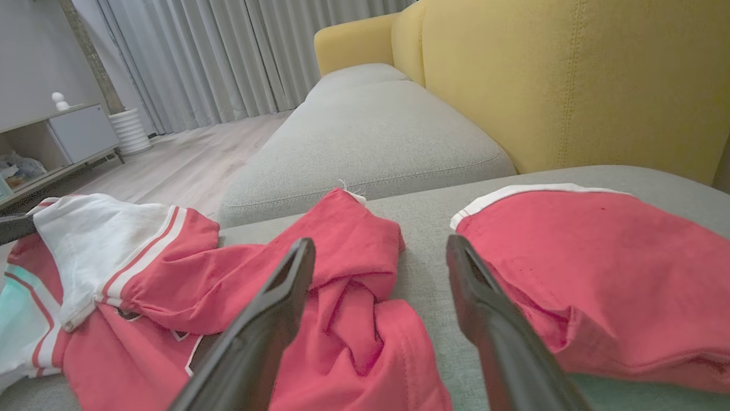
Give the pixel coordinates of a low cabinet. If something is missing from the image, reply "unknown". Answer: (19,148)
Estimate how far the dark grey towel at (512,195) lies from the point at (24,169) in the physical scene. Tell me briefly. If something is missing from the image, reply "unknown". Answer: unknown
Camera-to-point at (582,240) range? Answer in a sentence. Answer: From where the picture was taken, the point at (582,240) is about 192 mm away.
